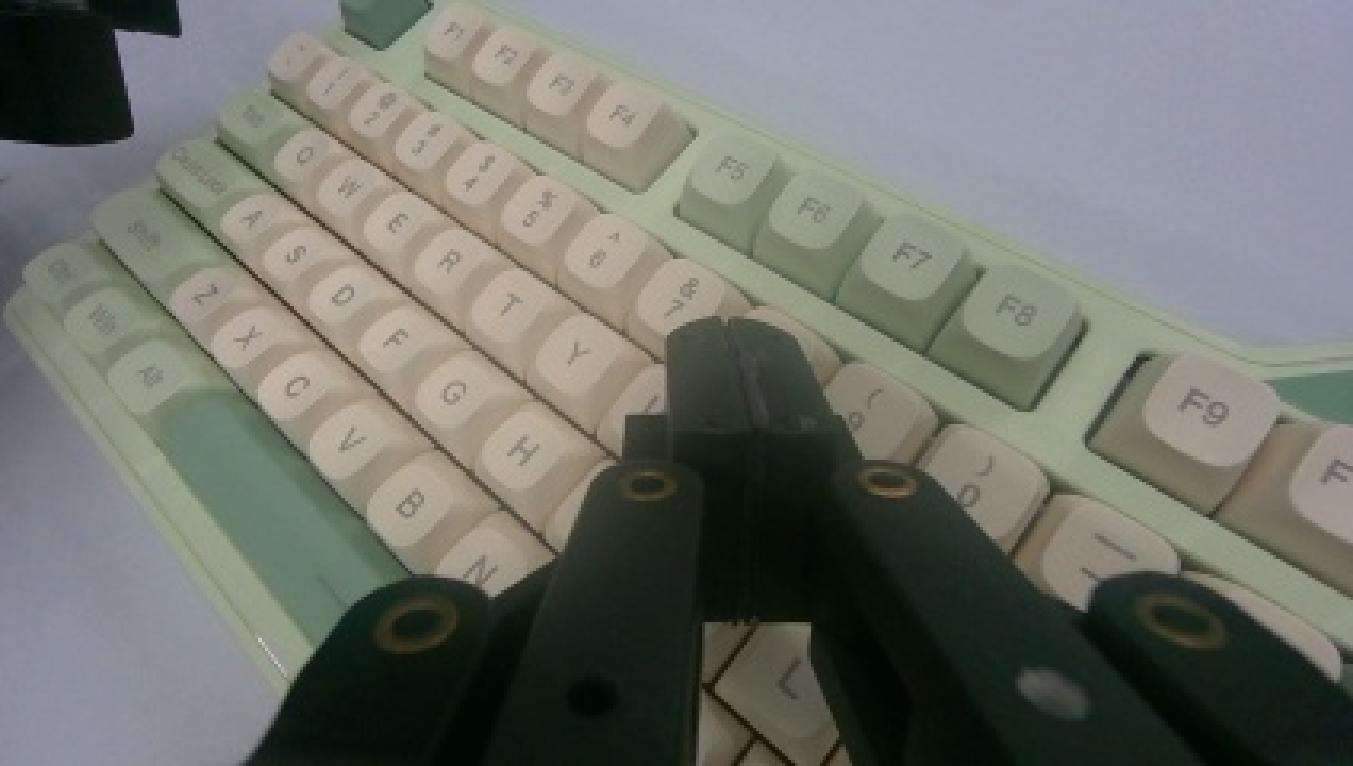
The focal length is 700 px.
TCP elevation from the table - 0.034 m
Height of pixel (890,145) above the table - 0.000 m
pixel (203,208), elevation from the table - 0.030 m
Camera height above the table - 0.136 m
